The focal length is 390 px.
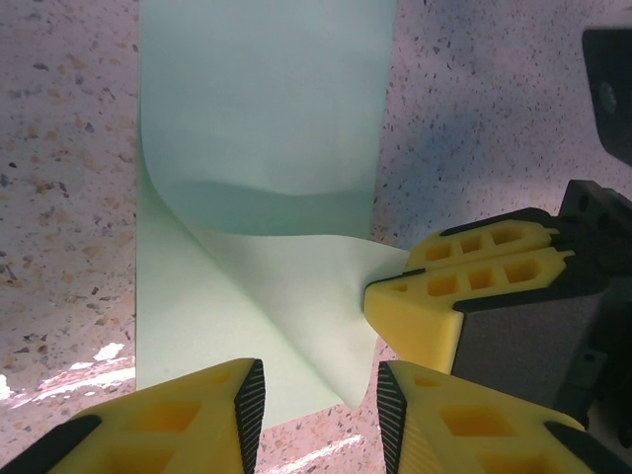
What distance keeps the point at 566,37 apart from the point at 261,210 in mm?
252

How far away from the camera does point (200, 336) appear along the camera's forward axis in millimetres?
133

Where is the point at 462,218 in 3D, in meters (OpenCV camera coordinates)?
(0.082, -0.010, 0.215)

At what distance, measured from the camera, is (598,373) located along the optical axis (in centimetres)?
11.3

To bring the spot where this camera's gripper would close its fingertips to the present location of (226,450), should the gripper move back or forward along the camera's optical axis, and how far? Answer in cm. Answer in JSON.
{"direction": "back", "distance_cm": 3.1}

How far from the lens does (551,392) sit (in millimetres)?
114

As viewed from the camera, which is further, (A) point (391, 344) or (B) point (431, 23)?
(B) point (431, 23)

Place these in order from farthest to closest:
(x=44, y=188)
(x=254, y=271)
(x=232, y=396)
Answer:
1. (x=254, y=271)
2. (x=44, y=188)
3. (x=232, y=396)

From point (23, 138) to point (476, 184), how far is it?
20.5cm

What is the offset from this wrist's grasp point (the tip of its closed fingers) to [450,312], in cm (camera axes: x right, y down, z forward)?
(3.7, -1.2, 1.7)

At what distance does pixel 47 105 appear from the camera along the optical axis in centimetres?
9.8

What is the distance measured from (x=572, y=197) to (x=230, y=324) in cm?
13.9

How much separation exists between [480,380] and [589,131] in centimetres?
27.6

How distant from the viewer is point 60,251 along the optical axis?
10.4 centimetres

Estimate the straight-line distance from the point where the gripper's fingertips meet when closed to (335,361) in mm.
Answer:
60

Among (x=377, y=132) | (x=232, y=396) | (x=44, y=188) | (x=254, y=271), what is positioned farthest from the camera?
(x=377, y=132)

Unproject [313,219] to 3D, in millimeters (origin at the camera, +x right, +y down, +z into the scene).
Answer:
(-1, -7, 154)

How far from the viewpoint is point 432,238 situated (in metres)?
0.151

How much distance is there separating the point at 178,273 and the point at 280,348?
0.054 m

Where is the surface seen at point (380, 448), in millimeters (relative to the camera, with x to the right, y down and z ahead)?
(34, 113, 203)

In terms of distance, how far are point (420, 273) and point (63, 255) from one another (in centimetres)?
11.0

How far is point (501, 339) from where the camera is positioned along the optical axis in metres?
0.109

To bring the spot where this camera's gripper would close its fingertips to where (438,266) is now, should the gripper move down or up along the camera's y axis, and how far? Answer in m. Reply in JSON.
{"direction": "up", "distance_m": 0.024}

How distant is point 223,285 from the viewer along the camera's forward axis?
13.5cm

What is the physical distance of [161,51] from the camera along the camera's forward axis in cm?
11.2

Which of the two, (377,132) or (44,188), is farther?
(377,132)

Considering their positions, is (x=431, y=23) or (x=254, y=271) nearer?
(x=254, y=271)
